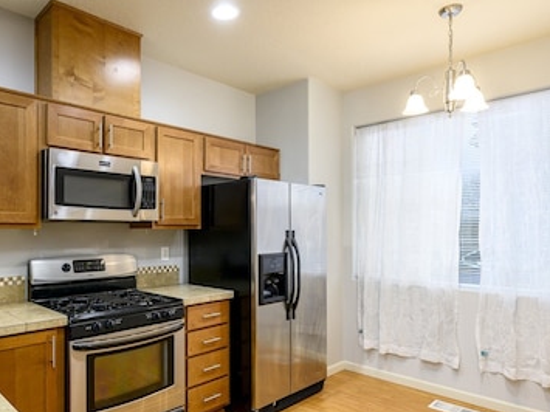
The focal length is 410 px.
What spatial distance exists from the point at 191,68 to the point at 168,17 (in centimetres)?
89

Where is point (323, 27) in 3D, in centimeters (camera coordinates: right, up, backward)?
(30, 122, -299)

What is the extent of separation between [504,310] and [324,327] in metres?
1.34

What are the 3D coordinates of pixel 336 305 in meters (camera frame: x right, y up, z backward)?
(0.58, -1.00, -4.14)

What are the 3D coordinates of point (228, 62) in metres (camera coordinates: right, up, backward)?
(-0.42, 1.19, -3.49)

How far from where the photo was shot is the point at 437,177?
12.4 feet

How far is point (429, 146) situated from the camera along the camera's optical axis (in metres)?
3.85

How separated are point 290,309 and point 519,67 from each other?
2.49 metres

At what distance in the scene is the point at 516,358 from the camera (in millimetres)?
3360

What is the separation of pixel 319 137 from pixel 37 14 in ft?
8.28

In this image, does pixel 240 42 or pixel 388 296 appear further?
pixel 388 296

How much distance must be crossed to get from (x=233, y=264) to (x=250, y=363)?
741mm

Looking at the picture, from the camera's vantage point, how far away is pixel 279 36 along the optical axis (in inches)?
121

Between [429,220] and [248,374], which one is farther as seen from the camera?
[429,220]

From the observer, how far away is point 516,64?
11.5 ft

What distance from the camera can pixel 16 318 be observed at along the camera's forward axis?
1939 millimetres

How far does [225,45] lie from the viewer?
3176 millimetres

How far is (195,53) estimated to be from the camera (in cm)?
329

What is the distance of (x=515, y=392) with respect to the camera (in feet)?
11.1

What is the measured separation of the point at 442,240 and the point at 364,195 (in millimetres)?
791

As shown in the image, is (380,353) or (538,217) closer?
(538,217)
